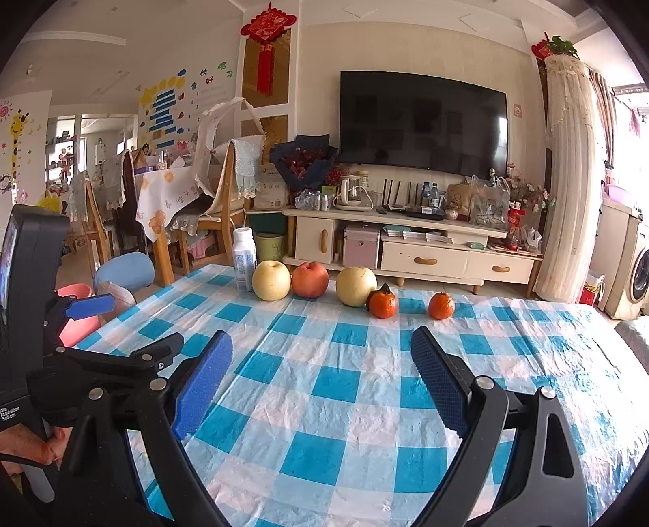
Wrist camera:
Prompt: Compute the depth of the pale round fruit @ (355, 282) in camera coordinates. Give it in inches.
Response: Approximately 17.8 in.

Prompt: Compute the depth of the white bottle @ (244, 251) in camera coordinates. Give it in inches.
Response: Approximately 19.3 in.

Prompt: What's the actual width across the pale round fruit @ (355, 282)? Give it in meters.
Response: 0.078 m, roughly.

